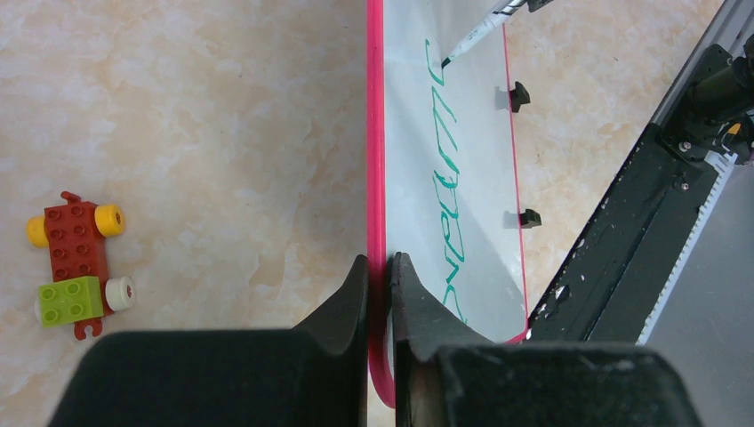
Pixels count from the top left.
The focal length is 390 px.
- Which vertical edge of the picture, left or right, is nearest to the small brick toy car at <84, 295>?
A) left B) right
- A
- In the camera view, which side of the small brick toy car at <84, 295>, right or left, faces toward the gripper?
A) left B) right
- B
- To extend this photo's scene beyond the gripper, continuing away from the white marker at <483, 30>, should I add canvas on the right or left edge?
A) right B) left
- B
